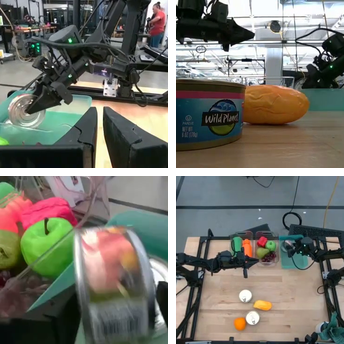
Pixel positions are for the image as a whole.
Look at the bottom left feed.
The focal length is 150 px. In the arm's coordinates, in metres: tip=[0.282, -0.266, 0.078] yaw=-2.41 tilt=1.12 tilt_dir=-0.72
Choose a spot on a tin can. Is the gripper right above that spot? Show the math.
Tin can: pixel (114, 285)
Spot straight below the gripper: (119, 287)
Error right in the picture ≈ 0.001 m
Error up in the picture ≈ -0.017 m
Picture right, in the arm's axes = (cos(yaw), sin(yaw)) = (cos(-2.41), sin(-2.41)) = (-0.744, -0.668)
Picture up, in the arm's axes = (-sin(yaw), cos(yaw)) = (0.668, -0.744)
Move = error right × picture right + error up × picture up = 0.001 × (-0.744, -0.668) + (-0.017) × (0.668, -0.744) = (-0.012, 0.012) m
Goal = tip + move = (0.282, -0.266) + (-0.012, 0.012) = (0.270, -0.254) m
Distance to move = √((-0.012)² + 0.012²) = 0.017 m
Lined up (within 0.02 m)? 0.017 < 0.02, so yes
